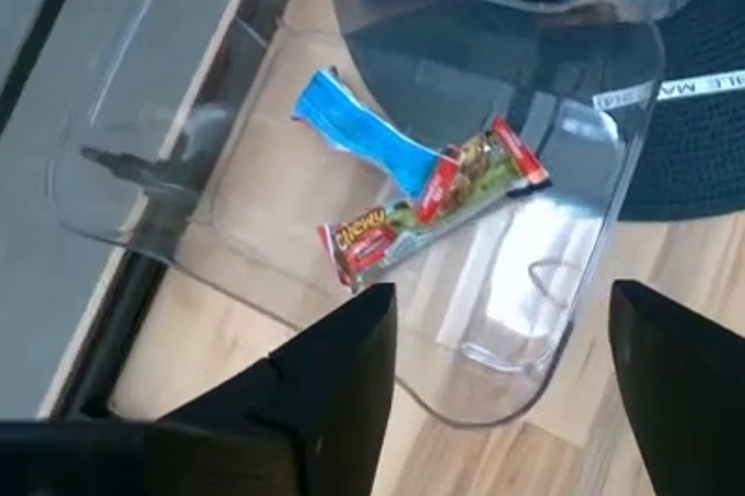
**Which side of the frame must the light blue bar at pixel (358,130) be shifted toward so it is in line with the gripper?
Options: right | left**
right

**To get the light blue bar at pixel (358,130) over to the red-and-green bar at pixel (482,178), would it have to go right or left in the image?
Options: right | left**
right

